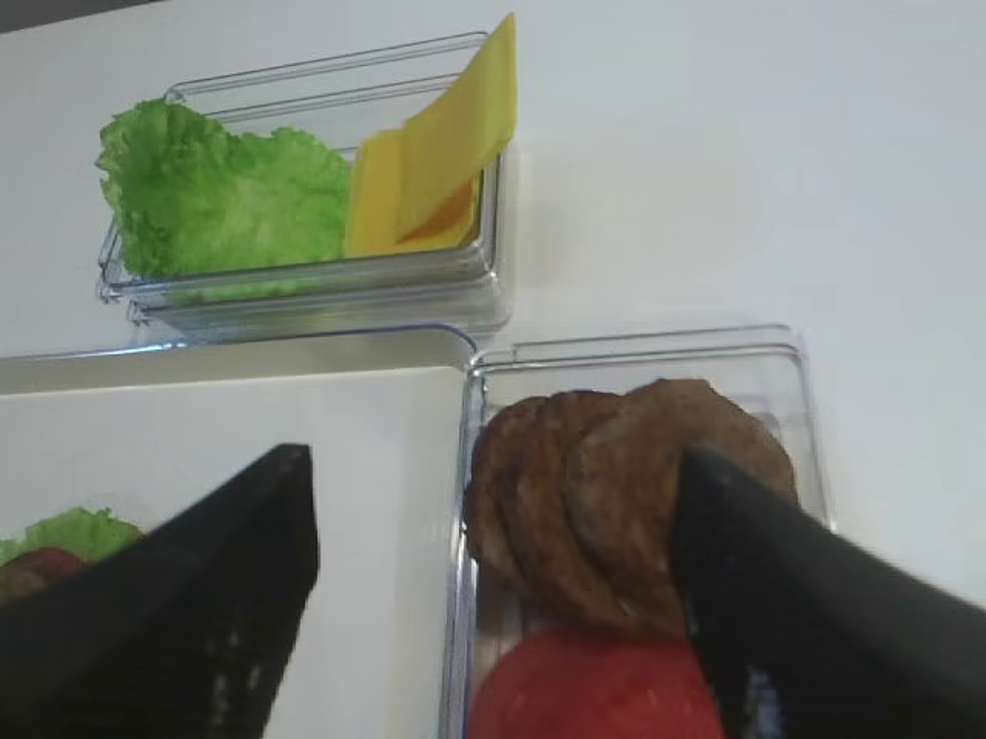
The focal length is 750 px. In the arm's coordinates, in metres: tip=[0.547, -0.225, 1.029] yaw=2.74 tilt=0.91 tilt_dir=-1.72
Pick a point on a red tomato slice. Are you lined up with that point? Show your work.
Red tomato slice: pixel (526, 693)
Spot straight below the gripper: (635, 628)
Offset right in the image ≈ -0.041 m
Offset up in the image ≈ -0.019 m
Image right, in the arm's axes = (cos(yaw), sin(yaw)) = (cos(2.74), sin(2.74)) = (-0.920, 0.391)
Image up, in the arm's axes = (-sin(yaw), cos(yaw)) = (-0.391, -0.920)
Move = offset right * image right + offset up * image up = -0.041 * (-0.920, 0.391) + (-0.019) * (-0.391, -0.920) = (0.045, 0.001) m
Goal = tip + move = (0.547, -0.225) + (0.045, 0.001) = (0.592, -0.224) m
Distance to move = sqrt(0.045^2 + 0.001^2) = 0.045 m
Lined up (within 0.02 m)? 0.045 >= 0.02, so no
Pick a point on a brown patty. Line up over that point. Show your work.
Brown patty: pixel (621, 488)
Spot straight below the gripper: (635, 628)
Offset right in the image ≈ 0.001 m
Offset up in the image ≈ 0.044 m
Image right, in the arm's axes = (cos(yaw), sin(yaw)) = (cos(2.74), sin(2.74)) = (-0.920, 0.391)
Image up, in the arm's axes = (-sin(yaw), cos(yaw)) = (-0.391, -0.920)
Move = offset right * image right + offset up * image up = 0.001 * (-0.920, 0.391) + 0.044 * (-0.391, -0.920) = (-0.018, -0.040) m
Goal = tip + move = (0.547, -0.225) + (-0.018, -0.040) = (0.529, -0.265) m
Distance to move = sqrt((-0.018)^2 + (-0.040)^2) = 0.044 m
Lined up to begin with (within 0.02 m)? 0.044 >= 0.02, so no
